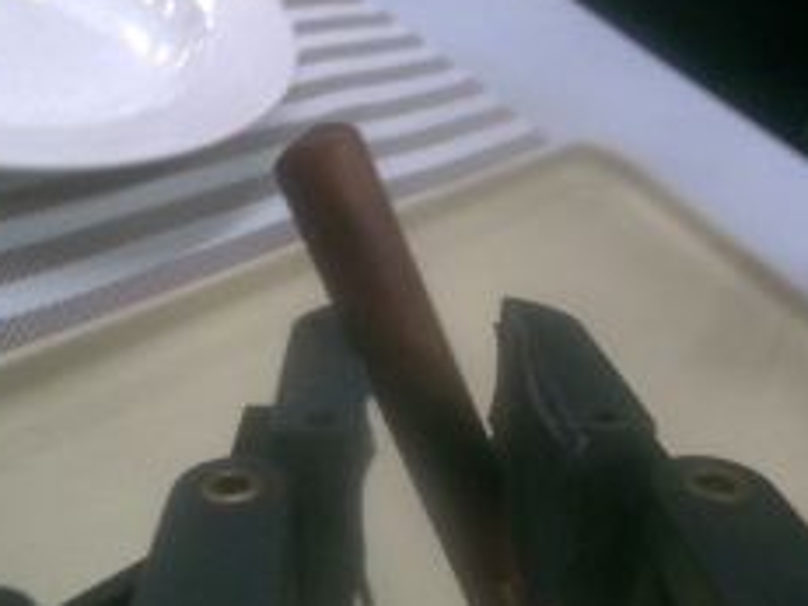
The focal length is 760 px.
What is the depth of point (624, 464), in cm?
7.4
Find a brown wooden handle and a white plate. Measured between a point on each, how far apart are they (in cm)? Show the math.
Brown wooden handle: at (344, 211), depth ≈ 8.2 cm
White plate: at (26, 33), depth ≈ 27.7 cm
Difference across the image ≈ 15.2 cm
Depth difference = 27.7 - 8.2 = 19.5 cm
Distance = √(difference across the image² + depth difference²) = √(15.2² + 19.5²) = 24.7 cm
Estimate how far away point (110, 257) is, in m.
0.224
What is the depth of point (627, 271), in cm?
32.1
